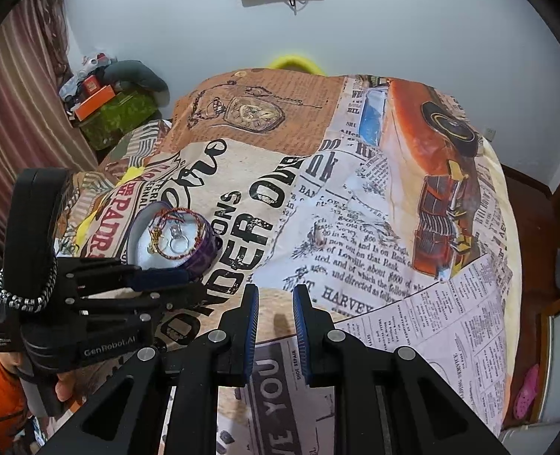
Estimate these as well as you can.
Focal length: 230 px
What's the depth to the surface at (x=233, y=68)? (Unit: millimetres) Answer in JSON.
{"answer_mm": 1107}
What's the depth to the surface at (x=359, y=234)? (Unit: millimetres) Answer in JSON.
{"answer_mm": 223}
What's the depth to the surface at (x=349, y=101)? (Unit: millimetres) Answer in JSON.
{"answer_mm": 495}
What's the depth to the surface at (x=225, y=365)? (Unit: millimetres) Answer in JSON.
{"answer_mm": 65}
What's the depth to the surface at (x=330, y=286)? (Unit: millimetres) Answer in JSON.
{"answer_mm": 182}
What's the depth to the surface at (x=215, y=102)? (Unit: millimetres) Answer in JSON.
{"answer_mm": 450}
